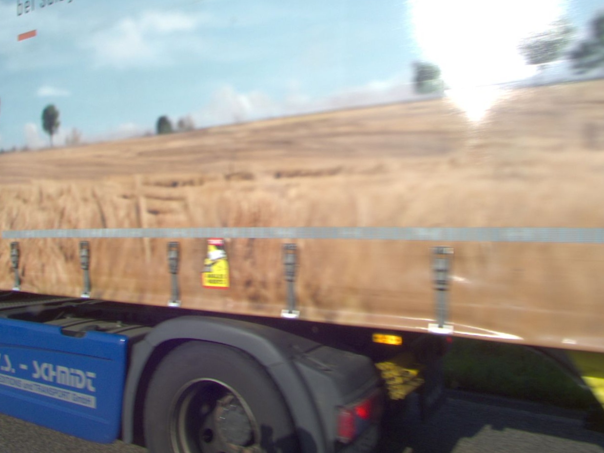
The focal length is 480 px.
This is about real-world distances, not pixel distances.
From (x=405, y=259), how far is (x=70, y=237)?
1.95 meters

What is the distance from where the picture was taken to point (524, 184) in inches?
81.7

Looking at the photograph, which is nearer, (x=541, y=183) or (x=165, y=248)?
(x=541, y=183)

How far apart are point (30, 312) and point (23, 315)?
5.0 inches

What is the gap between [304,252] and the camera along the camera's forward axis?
2611 millimetres

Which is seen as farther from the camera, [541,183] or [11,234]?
[11,234]

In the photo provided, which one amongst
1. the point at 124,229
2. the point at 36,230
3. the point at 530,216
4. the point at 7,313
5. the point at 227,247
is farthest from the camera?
the point at 7,313

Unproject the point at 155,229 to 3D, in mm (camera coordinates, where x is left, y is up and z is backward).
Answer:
(773, -15, -2482)

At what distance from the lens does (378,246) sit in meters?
2.09

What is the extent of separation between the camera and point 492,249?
1.94 meters

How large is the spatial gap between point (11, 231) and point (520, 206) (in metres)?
3.09

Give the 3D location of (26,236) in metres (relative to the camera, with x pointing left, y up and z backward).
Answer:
(1.81, -0.06, -3.04)

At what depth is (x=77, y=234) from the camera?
2790 mm

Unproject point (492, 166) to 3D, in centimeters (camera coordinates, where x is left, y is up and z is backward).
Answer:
(-86, 26, -222)

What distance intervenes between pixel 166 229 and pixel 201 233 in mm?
368

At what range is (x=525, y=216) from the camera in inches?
83.1

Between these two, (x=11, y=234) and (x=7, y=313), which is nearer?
(x=11, y=234)

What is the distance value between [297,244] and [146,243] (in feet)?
3.51

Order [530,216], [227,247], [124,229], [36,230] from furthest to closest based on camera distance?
[36,230] → [227,247] → [124,229] → [530,216]

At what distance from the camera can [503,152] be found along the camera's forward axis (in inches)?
88.6

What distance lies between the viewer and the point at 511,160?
220cm

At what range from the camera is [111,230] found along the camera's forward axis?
8.50 feet

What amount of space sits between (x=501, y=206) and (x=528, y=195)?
141 mm
